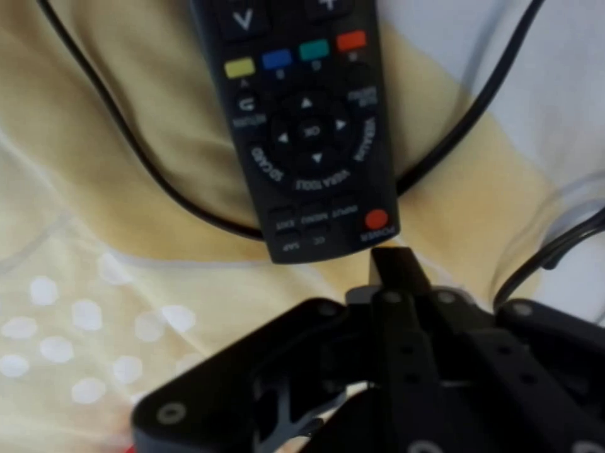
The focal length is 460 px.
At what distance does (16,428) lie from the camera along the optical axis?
220 millimetres

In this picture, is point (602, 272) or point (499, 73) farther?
point (602, 272)

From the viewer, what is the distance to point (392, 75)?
149mm

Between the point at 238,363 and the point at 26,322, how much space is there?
132 millimetres

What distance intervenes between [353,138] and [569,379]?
0.284 feet

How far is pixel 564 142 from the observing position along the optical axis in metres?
0.17

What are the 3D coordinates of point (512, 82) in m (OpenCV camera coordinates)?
(0.070, -0.048, 0.155)

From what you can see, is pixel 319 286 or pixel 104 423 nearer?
pixel 319 286

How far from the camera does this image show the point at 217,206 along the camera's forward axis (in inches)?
6.64

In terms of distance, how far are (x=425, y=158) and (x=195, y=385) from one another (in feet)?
0.38

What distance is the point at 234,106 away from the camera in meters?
0.14

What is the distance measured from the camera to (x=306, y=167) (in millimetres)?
148

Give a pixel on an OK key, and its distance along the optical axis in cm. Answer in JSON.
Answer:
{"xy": [311, 131], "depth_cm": 14.1}

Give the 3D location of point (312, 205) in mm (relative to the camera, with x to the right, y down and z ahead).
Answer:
(4, -7, 156)

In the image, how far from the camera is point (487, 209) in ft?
0.60

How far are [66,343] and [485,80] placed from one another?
0.634ft

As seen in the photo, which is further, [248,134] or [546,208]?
[546,208]

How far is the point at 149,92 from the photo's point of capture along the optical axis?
0.470ft
